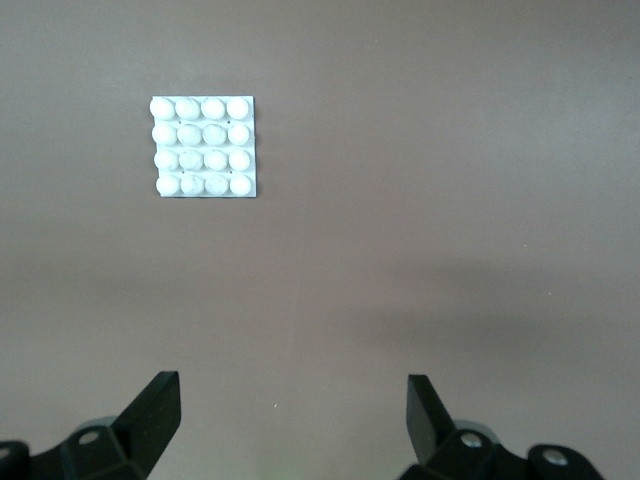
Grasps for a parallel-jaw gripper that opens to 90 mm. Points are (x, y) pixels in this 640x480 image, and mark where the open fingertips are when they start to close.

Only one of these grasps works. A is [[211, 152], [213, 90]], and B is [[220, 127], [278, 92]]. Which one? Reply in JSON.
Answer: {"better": "A", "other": "finger_hits_object"}

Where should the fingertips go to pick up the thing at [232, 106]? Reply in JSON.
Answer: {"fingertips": [[189, 84], [198, 152]]}

